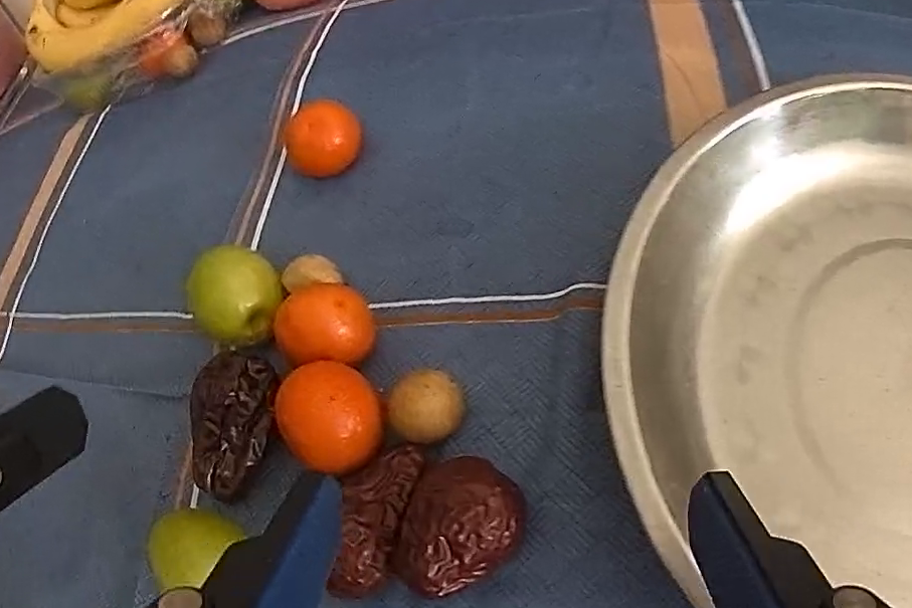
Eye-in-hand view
1. gripper aperture needed for the dark date seen at (465, 518), in millimetres? Just the number.
32
2. What is the depth value of the dark date seen at (465, 518), in millimetres? Just the number.
161
3. From this vantage point, how far off is the steel plate seen at (878, 305), in millimetres? Just the number.
191
